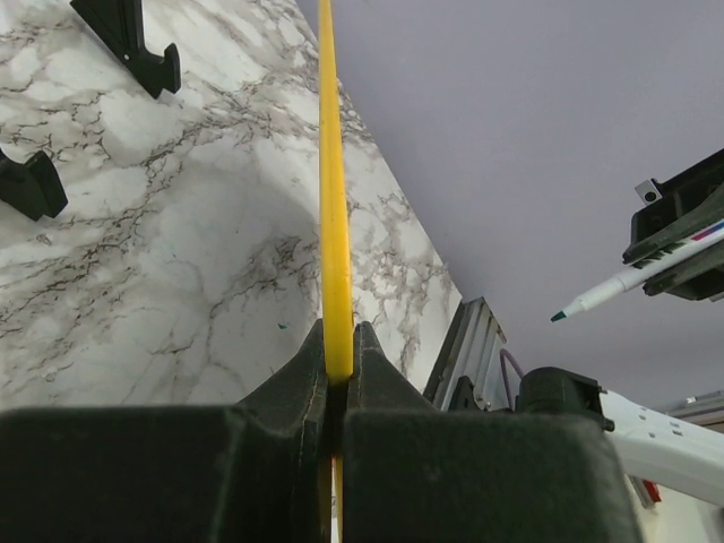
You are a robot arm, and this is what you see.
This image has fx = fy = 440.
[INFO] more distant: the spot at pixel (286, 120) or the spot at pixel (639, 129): spot at pixel (639, 129)
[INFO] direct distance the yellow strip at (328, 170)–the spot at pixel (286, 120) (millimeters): 392
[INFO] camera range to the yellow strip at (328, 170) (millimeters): 104
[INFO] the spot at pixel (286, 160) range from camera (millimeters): 432
